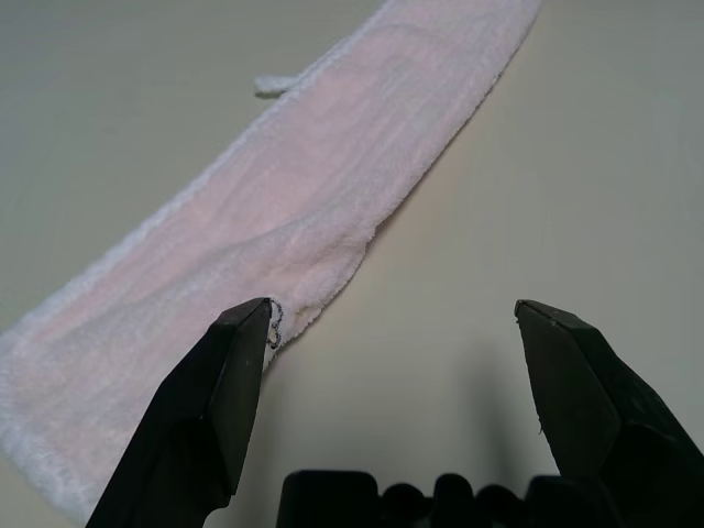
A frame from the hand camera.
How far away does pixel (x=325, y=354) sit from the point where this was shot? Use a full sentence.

The distance from the camera to pixel (x=325, y=354) is 0.177 m.

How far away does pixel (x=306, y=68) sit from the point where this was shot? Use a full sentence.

The distance from the camera to pixel (x=306, y=68) is 0.293 m.

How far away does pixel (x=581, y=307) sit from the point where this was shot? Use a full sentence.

The distance from the camera to pixel (x=581, y=307) is 0.172 m.

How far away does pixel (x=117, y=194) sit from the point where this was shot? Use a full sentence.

The distance from the camera to pixel (x=117, y=194) is 0.257 m.

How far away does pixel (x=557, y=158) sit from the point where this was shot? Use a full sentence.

The distance from the camera to pixel (x=557, y=158) is 0.224 m.

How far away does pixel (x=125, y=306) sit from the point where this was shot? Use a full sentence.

The distance from the camera to pixel (x=125, y=306) is 0.187 m.

